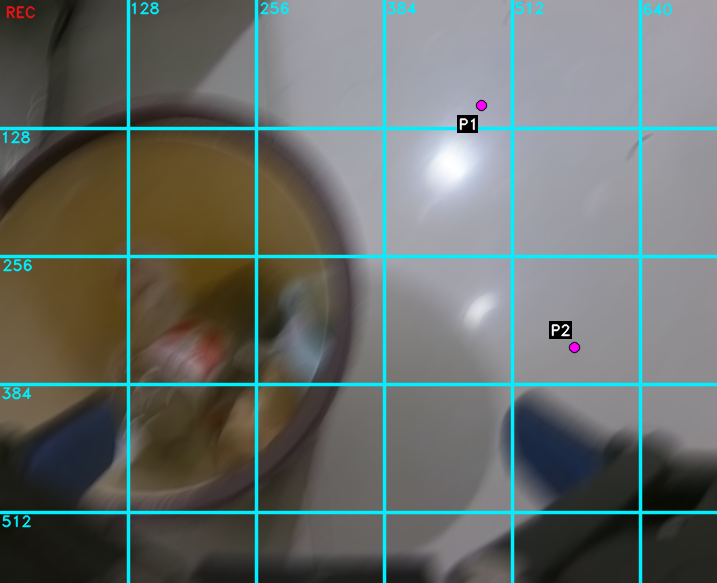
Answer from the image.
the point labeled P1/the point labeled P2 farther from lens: point labeled P1
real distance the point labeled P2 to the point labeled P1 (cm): 28.7
